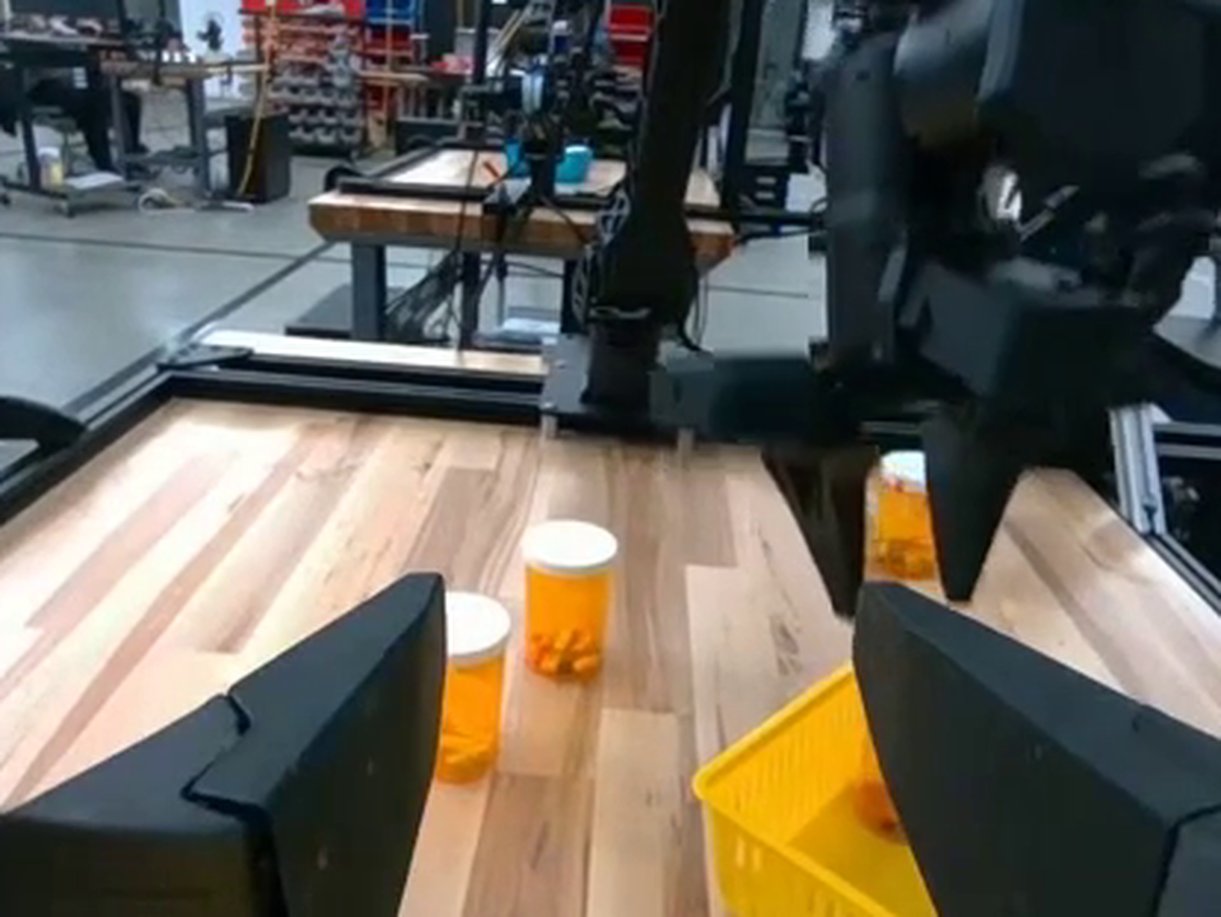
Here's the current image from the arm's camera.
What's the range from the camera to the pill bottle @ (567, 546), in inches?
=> Estimated at 17.7 in.
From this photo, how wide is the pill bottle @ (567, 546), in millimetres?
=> Approximately 39 mm.
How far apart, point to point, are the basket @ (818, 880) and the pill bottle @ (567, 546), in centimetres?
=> 19.7 cm or so.
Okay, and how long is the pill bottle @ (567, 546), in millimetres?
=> I'd put the pill bottle @ (567, 546) at 74 mm.
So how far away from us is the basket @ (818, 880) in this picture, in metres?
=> The camera is 0.294 m from the basket @ (818, 880).
